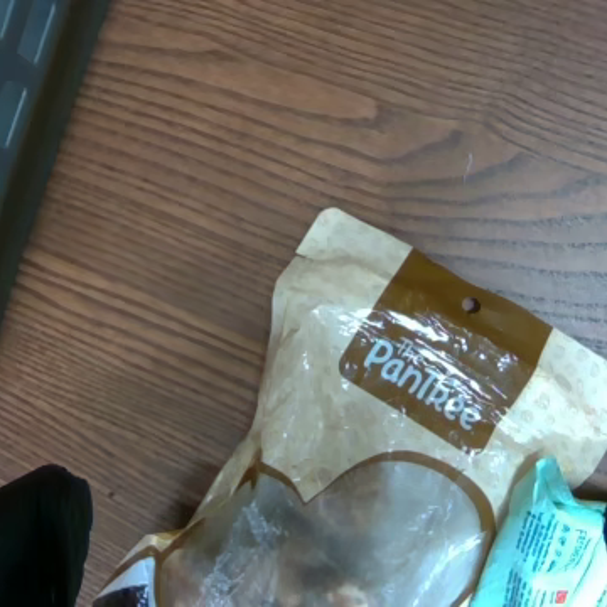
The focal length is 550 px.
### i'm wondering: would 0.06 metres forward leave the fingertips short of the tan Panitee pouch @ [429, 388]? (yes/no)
Yes

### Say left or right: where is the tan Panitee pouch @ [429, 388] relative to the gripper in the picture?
right

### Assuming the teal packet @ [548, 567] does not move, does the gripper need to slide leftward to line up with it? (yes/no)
No

